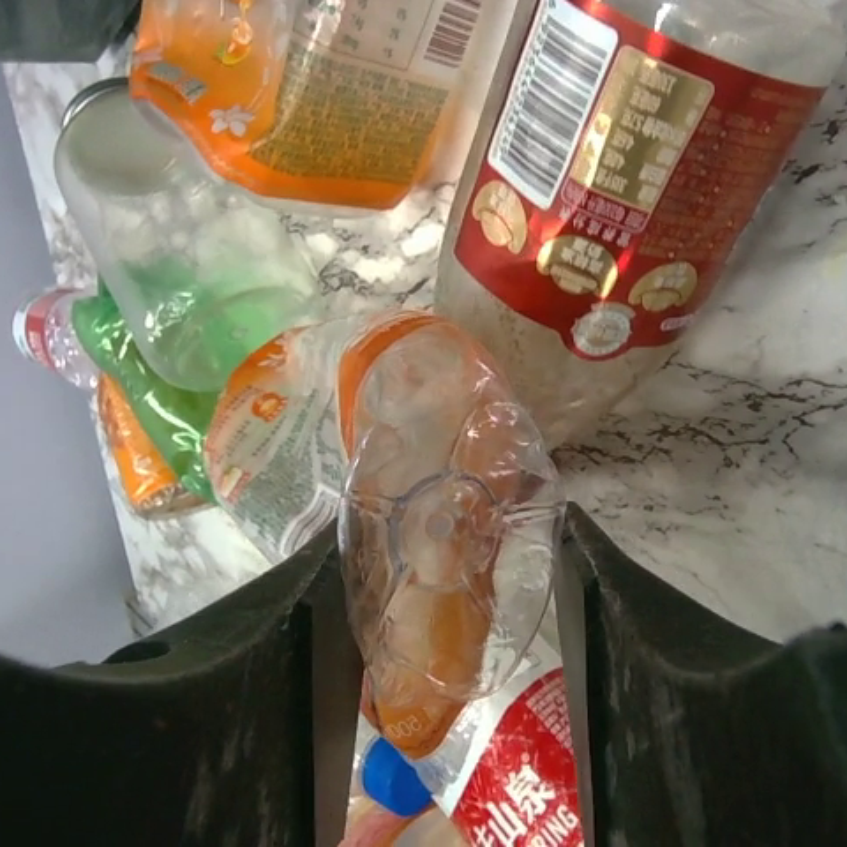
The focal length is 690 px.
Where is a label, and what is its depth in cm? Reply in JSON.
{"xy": [639, 149], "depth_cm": 11.1}
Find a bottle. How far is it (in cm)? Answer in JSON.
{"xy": [389, 413], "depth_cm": 12.7}
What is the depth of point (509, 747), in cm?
19.2
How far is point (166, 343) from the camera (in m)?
0.26
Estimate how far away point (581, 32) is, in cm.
10.8
